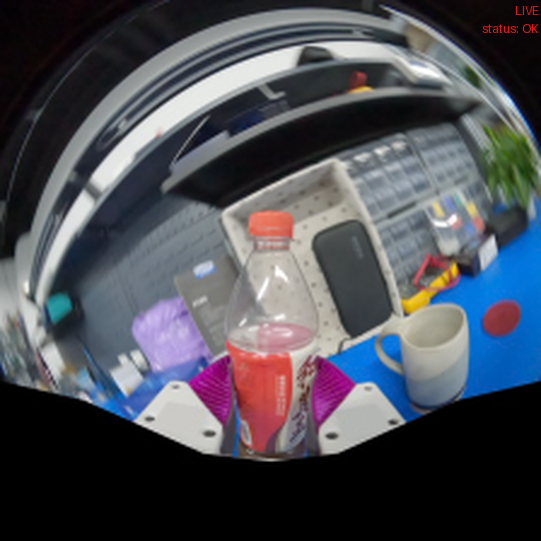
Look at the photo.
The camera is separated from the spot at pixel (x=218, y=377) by 10.5 cm.
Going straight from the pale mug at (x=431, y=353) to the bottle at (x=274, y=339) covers 13.8 cm.
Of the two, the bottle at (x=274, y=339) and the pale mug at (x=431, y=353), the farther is the pale mug.
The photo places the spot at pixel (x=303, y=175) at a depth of 35.6 cm.
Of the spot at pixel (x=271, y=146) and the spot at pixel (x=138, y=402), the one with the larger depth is the spot at pixel (x=271, y=146).
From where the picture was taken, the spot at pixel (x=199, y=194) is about 46.5 cm away.
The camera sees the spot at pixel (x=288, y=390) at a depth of 10.0 cm.
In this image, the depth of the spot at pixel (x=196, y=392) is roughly 8.6 cm.
